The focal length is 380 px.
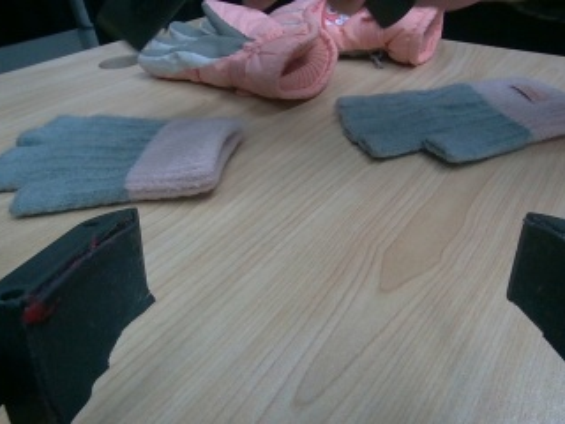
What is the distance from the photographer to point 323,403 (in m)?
0.125

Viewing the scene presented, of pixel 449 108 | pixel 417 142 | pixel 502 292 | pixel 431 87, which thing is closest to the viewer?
pixel 502 292

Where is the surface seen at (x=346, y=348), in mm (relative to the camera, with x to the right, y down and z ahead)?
(24, 50, 140)

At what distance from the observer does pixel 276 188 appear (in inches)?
8.79

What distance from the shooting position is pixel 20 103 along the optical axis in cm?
35.1

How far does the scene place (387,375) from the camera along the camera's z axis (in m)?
0.131

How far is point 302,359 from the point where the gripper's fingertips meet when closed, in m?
0.052

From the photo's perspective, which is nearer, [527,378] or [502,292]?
[527,378]

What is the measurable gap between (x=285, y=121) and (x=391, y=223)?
134 mm

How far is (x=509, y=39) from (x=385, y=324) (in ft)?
1.421

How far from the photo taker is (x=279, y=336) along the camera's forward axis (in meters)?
0.146

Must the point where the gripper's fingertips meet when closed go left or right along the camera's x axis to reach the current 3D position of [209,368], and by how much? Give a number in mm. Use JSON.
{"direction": "left", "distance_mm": 38}

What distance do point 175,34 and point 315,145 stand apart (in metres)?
0.227

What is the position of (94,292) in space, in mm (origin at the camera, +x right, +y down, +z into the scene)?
(-36, 16, 75)

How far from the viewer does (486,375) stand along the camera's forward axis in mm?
129

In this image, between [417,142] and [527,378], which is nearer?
[527,378]

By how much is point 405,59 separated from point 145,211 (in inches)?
11.13

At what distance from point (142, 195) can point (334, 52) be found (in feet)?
0.712

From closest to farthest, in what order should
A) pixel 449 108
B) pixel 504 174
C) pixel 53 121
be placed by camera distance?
pixel 504 174, pixel 449 108, pixel 53 121

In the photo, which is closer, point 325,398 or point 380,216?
point 325,398

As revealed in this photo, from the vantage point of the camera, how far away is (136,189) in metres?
0.215

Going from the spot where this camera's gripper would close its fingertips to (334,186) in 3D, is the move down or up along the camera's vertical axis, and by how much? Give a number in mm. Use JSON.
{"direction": "up", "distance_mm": 22}

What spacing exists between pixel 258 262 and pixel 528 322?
0.112 m

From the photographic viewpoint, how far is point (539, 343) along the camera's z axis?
13.6 centimetres

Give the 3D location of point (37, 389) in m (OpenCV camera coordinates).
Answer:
(-0.039, 0.028, 0.062)

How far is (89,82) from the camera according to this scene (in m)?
0.387

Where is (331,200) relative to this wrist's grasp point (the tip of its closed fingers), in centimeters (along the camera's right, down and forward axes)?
(1.4, -1.4, 9.7)
